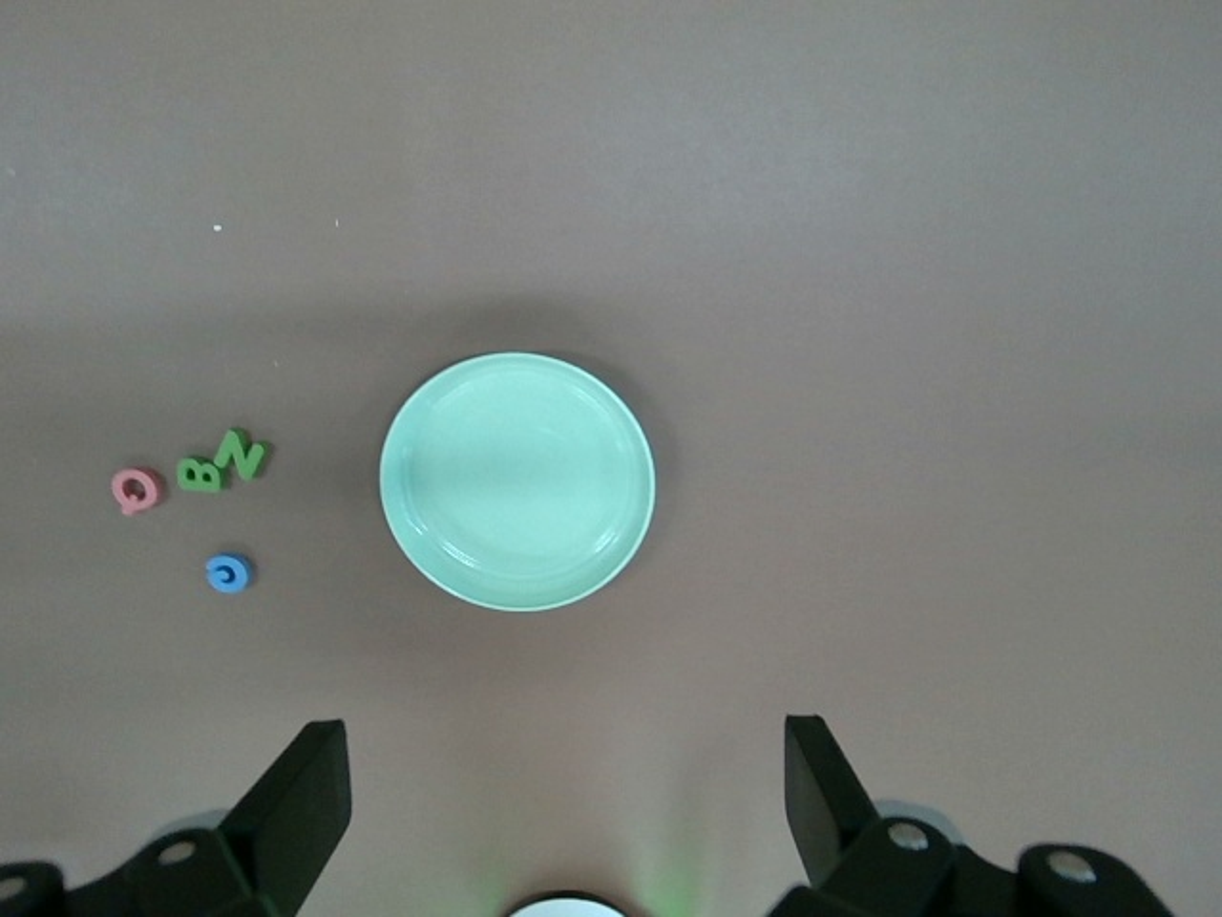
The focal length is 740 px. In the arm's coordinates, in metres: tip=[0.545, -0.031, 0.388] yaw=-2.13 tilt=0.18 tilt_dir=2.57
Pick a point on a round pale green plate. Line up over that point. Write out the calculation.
Round pale green plate: at (516, 459)
Where the gripper would land: (595, 393)
Offset right in the image ≈ -0.059 m
Offset up in the image ≈ -0.052 m
Image right, in the arm's axes = (cos(yaw), sin(yaw)) = (cos(-2.13), sin(-2.13)) = (-0.531, -0.848)
Image up, in the arm's axes = (-sin(yaw), cos(yaw)) = (0.848, -0.531)
Move = offset right * image right + offset up * image up = -0.059 * (-0.531, -0.848) + (-0.052) * (0.848, -0.531) = (-0.013, 0.078) m
Target = tip + move = (0.545, -0.031) + (-0.013, 0.078) = (0.532, 0.047) m
Distance to move = sqrt((-0.013)^2 + 0.078^2) = 0.079 m
Lined up already (within 0.02 m)? 0.079 >= 0.02, so no
